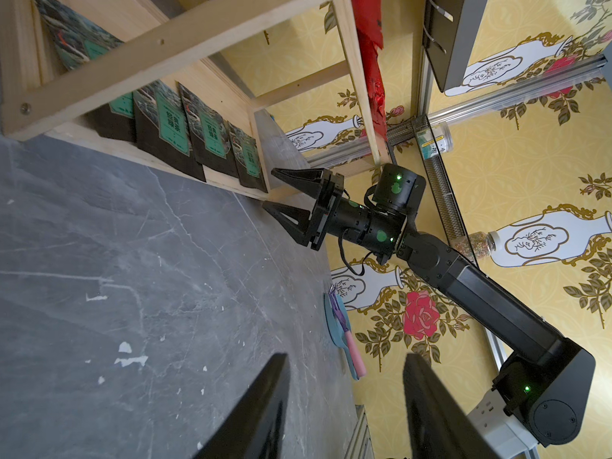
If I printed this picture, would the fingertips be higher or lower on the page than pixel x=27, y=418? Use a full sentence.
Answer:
The fingertips are higher in the picture.
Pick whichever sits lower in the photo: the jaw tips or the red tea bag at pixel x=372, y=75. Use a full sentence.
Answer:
In the photo, the jaw tips appear lower than the red tea bag at pixel x=372, y=75.
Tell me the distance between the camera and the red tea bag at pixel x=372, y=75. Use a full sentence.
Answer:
The distance from the camera to the red tea bag at pixel x=372, y=75 is 20.0 cm.
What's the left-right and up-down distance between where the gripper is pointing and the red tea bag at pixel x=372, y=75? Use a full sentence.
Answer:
Lining up the fingers on the red tea bag at pixel x=372, y=75 means moving them 2.4 cm right and 9.3 cm up.
